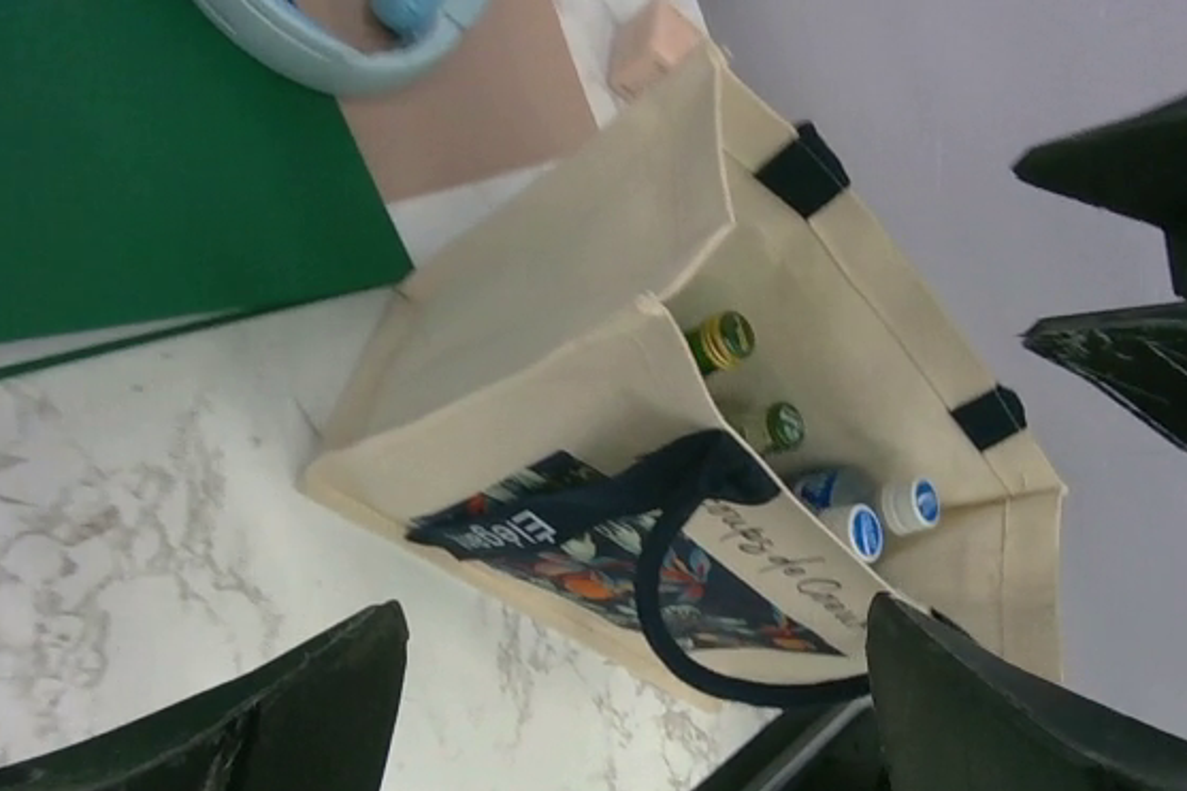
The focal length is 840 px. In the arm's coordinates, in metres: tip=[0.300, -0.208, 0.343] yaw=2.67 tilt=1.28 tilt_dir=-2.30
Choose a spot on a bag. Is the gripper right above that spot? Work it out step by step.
Bag: pixel (527, 414)
Spot straight below the gripper: (185, 719)
Gap right in the image: about 0.074 m
Gap up in the image: about 0.115 m
Image right, in the arm's axes = (cos(yaw), sin(yaw)) = (cos(2.67), sin(2.67)) = (-0.891, 0.454)
Image up, in the arm's axes = (-sin(yaw), cos(yaw)) = (-0.454, -0.891)
Move = gap right * image right + gap up * image up = 0.074 * (-0.891, 0.454) + 0.115 * (-0.454, -0.891) = (-0.118, -0.069) m
Goal = tip + move = (0.300, -0.208) + (-0.118, -0.069) = (0.182, -0.277) m
Distance to move = sqrt((-0.118)^2 + (-0.069)^2) = 0.137 m
Lined up (within 0.02 m)? 0.137 >= 0.02, so no
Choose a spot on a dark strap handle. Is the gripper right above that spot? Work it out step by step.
Dark strap handle: pixel (702, 467)
Spot straight below the gripper: (185, 719)
Gap right in the image: about 0.107 m
Gap up in the image: about 0.080 m
Image right, in the arm's axes = (cos(yaw), sin(yaw)) = (cos(2.67), sin(2.67)) = (-0.891, 0.454)
Image up, in the arm's axes = (-sin(yaw), cos(yaw)) = (-0.454, -0.891)
Move = gap right * image right + gap up * image up = 0.107 * (-0.891, 0.454) + 0.080 * (-0.454, -0.891) = (-0.132, -0.023) m
Goal = tip + move = (0.300, -0.208) + (-0.132, -0.023) = (0.168, -0.231) m
Distance to move = sqrt((-0.132)^2 + (-0.023)^2) = 0.134 m
Lined up (within 0.02 m)? 0.134 >= 0.02, so no
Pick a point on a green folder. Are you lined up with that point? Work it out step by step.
Green folder: pixel (148, 186)
Spot straight below the gripper: (185, 719)
Gap right in the image: about -0.062 m
Gap up in the image: about 0.232 m
Image right, in the arm's axes = (cos(yaw), sin(yaw)) = (cos(2.67), sin(2.67)) = (-0.891, 0.454)
Image up, in the arm's axes = (-sin(yaw), cos(yaw)) = (-0.454, -0.891)
Move = gap right * image right + gap up * image up = -0.062 * (-0.891, 0.454) + 0.232 * (-0.454, -0.891) = (-0.050, -0.235) m
Goal = tip + move = (0.300, -0.208) + (-0.050, -0.235) = (0.250, -0.443) m
Distance to move = sqrt((-0.050)^2 + (-0.235)^2) = 0.240 m
Lined up (within 0.02 m)? 0.240 >= 0.02, so no
